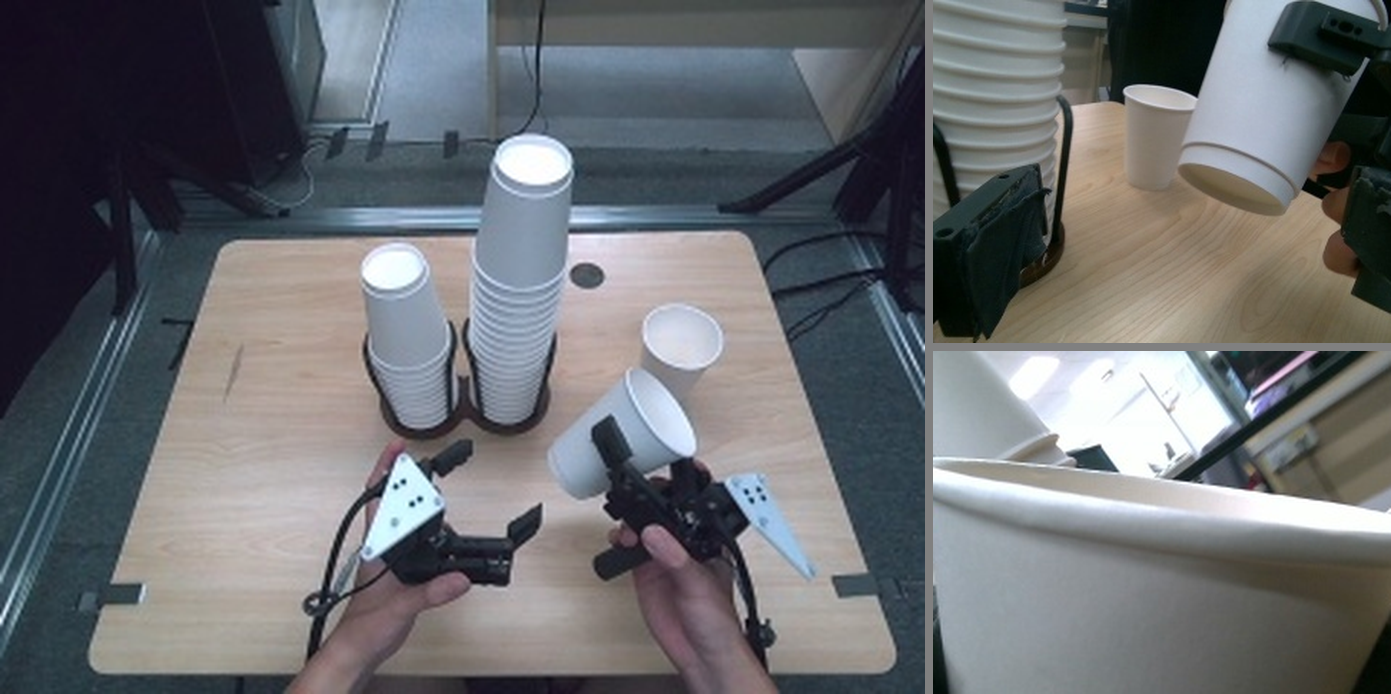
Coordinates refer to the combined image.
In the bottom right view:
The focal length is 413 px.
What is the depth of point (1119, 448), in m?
4.639
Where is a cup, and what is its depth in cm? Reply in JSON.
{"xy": [1159, 655], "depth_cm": 5.0}
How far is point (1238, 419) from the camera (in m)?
4.426
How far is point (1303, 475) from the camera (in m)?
1.441
